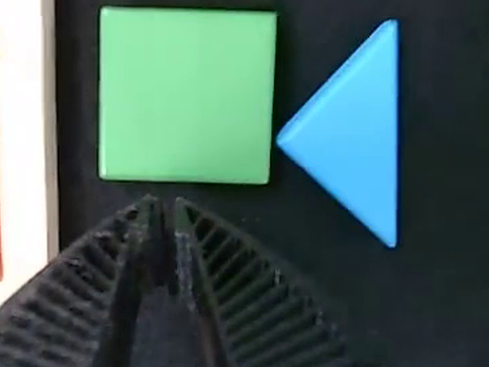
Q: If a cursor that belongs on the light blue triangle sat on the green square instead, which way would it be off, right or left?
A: left
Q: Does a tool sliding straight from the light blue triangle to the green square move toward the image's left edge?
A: yes
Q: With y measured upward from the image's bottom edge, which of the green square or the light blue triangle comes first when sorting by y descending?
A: the green square
